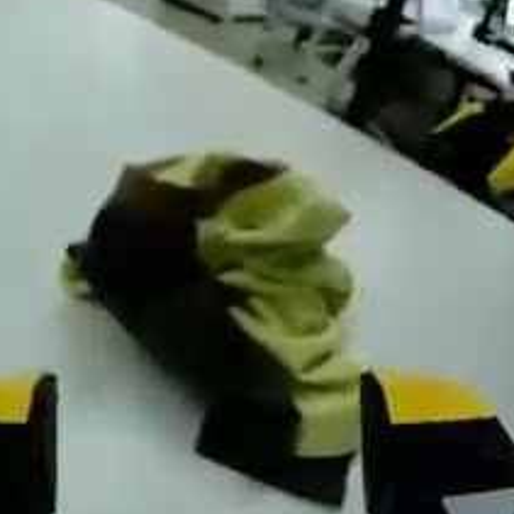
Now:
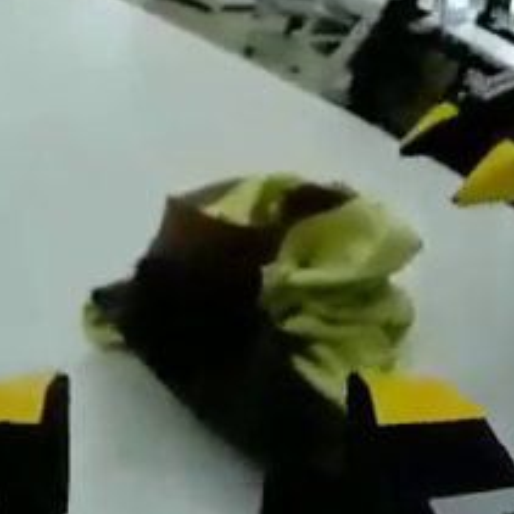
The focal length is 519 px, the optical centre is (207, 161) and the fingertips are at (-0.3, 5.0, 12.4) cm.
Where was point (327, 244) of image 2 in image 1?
[263, 211]
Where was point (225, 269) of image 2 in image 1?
[172, 227]
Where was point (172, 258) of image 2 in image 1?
[128, 216]
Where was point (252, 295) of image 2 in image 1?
[191, 248]
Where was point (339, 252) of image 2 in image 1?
[272, 217]
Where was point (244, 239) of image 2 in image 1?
[187, 200]
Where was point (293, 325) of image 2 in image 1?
[230, 278]
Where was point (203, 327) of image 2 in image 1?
[150, 272]
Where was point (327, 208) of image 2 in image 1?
[261, 180]
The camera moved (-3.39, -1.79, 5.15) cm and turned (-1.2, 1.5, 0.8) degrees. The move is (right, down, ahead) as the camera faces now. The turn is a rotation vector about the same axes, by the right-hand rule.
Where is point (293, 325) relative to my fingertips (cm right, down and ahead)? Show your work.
Match in image 1: (230, 278)
Lens distortion: small
Corrected for the turn = (230, 278) rotated by (1.2, -1.5, -0.8) degrees = (218, 266)
Disparity in x = 218 - 293 = -75 px
Pixels from centre = 218 - 207 = 11 px
Depth = (focal length * move right - pixels from centre * move ahead) / disparity = (519 * (-3.39) - 11 * 5.15) / (-75) = (-1759.41 - 56.65) / (-75) = -1816.06 / (-75) = 24.2 cm
Right of the camera ~ 4.2 cm
Down from the camera ~ 8.0 cm
From the fingertips = (right, down, depth) - fingertips = (4.2, 8.0, 24.2) - (-0.3, 5.0, 12.4) = (4.5, 3.0, 11.8) cm
Would closing now pinch that exact spot? no
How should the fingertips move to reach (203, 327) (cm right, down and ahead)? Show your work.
Match in image 1: (150, 272)
Lens distortion: small
Corrected for the turn = (150, 272) rotated by (1.2, -1.5, -0.8) degrees = (138, 262)
Disparity in x = 138 - 203 = -65 px
Pixels from centre = 138 - 207 = -69 px
Depth = (focal length * move right - pixels from centre * move ahead) / disparity = (519 * (-3.39) - (-69) * 5.15) / (-65) = (-1759.41 - (-355.35)) / (-65) = -1404.06 / (-65) = 21.6 cm
Right of the camera ~ -0.2 cm
Down from the camera ~ 7.1 cm
From the fingertips = (right, down, depth) - fingertips = (-0.2, 7.1, 21.6) - (-0.3, 5.0, 12.4) = (0.1, 2.1, 9.2) cm
Would closing now pinch that exact spot? no
